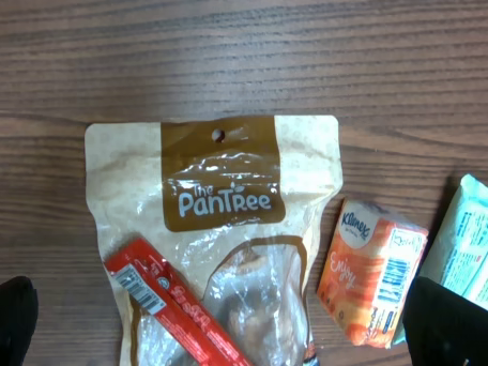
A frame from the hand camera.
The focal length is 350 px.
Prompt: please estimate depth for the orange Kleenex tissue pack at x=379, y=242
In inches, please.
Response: Approximately 7.5 inches.

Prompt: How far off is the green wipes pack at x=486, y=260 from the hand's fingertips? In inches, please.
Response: Approximately 9.0 inches.

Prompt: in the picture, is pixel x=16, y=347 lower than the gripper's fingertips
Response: Yes.

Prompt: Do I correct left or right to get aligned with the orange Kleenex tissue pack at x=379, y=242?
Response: Right.

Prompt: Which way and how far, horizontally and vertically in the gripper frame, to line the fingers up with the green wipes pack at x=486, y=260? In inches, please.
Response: Right 7.2 inches, then down 3.2 inches.

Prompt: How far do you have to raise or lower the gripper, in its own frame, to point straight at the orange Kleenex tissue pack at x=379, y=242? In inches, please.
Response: Down 1.8 inches.

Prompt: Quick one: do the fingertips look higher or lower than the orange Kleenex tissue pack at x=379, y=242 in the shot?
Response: Lower.

